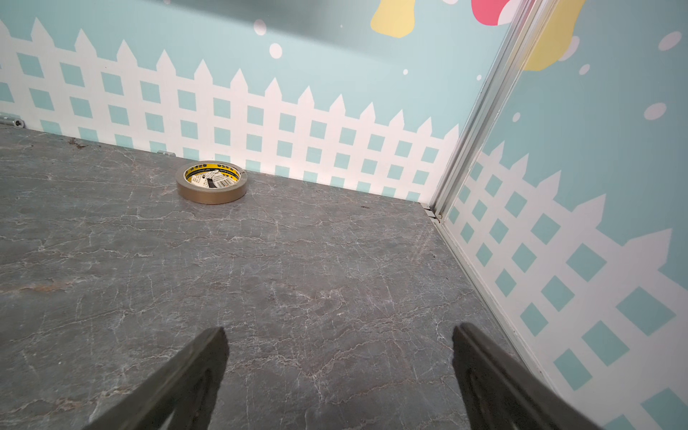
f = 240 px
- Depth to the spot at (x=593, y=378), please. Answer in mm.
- 252 millimetres
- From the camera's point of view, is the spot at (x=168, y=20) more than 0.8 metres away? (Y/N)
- N
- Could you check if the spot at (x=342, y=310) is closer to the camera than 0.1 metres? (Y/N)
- N
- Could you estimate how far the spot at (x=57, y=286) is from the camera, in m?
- 0.220 metres
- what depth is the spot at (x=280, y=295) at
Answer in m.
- 0.268 metres
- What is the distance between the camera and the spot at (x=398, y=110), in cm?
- 48.8 centimetres
